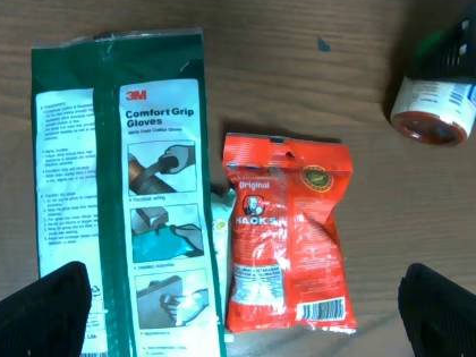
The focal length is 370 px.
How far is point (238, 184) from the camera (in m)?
0.294
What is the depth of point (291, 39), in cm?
34.5
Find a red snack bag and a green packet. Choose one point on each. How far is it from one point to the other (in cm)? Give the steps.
Red snack bag: pixel (289, 175), depth ~ 30.1 cm
Green packet: pixel (118, 84), depth ~ 28.2 cm
Gap across the image ~ 15.1 cm
Depth gap = 30.1 - 28.2 = 1.9 cm
Straight-line distance = sqrt(gap across the image**2 + depth gap**2) = sqrt(15.1**2 + 1.9**2) = 15.2 cm
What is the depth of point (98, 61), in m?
0.289
